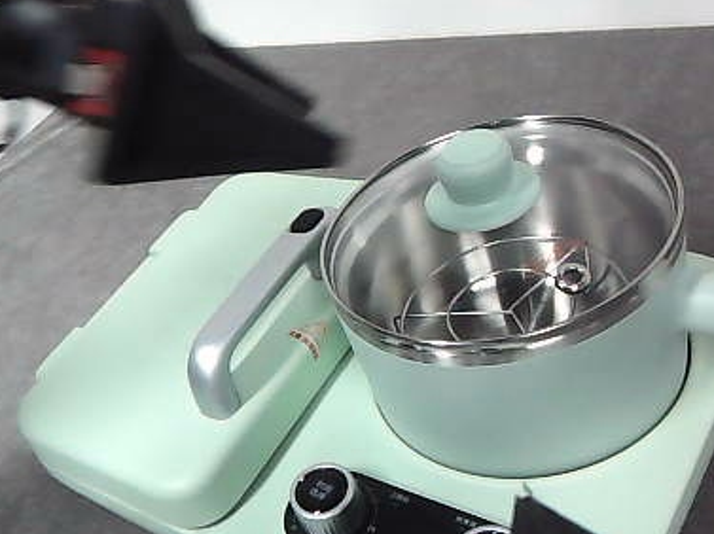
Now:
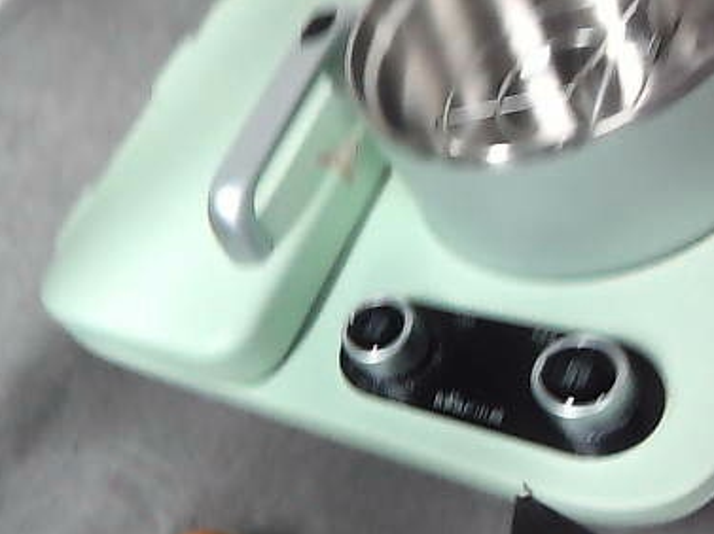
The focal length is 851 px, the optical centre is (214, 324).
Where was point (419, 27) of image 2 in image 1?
[390, 237]
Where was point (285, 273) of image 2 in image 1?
[245, 431]
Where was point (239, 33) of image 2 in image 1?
[235, 214]
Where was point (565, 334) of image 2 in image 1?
[483, 522]
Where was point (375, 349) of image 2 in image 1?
[318, 512]
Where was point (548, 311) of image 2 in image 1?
[471, 499]
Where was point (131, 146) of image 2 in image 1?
[123, 295]
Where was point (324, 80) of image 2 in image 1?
[306, 266]
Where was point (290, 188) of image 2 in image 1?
[261, 354]
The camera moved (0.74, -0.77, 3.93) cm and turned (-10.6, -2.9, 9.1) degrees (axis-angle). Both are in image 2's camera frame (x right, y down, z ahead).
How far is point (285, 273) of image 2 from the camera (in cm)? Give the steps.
Match in image 1: (245, 431)
Lens distortion: small
With the camera's turn undone = (245, 431) rotated by (10.6, 2.9, -9.1) degrees = (292, 264)
Parallax in y = 264 − 273 = -9 px, too small to triangulate
Depth by eye ≈ 39.6 cm
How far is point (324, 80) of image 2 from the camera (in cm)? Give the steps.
Match in image 1: (306, 266)
Lens distortion: small
With the camera's turn undone = (306, 266) rotated by (10.6, 2.9, -9.1) degrees = (330, 86)
Parallax in x = 330 − 324 = 6 px, too small to triangulate
Depth by eye ≈ 41.1 cm
